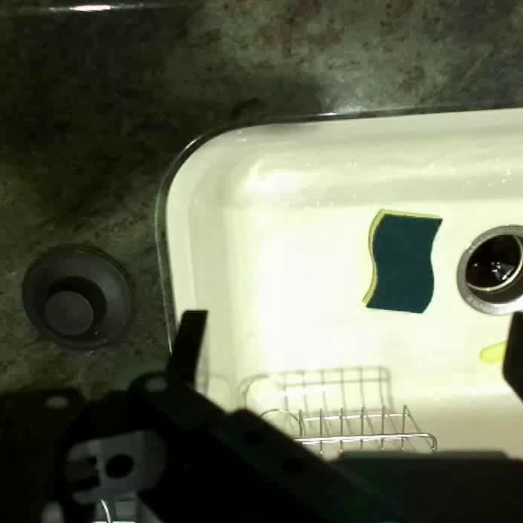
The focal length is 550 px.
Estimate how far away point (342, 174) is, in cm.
60.7
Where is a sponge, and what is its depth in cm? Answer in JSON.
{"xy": [402, 230], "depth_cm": 63.2}
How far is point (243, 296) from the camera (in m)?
0.650
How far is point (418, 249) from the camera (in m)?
0.641
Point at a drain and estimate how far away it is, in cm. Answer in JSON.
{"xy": [506, 258], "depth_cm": 66.1}
